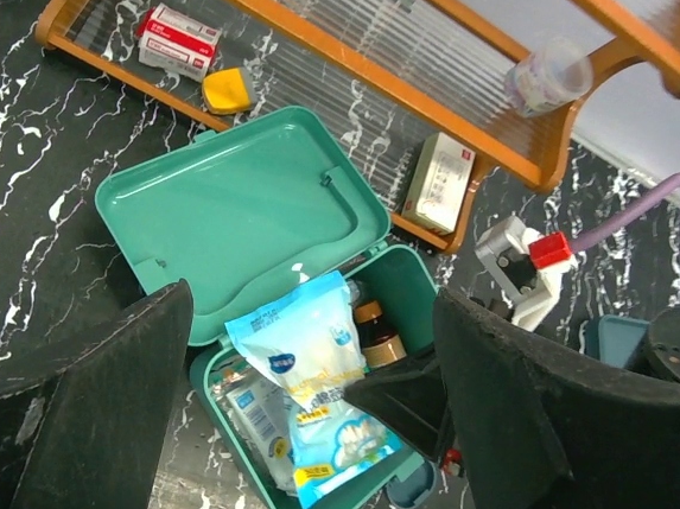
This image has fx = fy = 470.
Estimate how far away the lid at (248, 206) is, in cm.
42.1
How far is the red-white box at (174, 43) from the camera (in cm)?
44.6
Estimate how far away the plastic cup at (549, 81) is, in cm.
43.9
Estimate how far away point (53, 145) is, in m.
0.437
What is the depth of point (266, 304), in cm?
35.2
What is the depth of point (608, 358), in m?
0.645
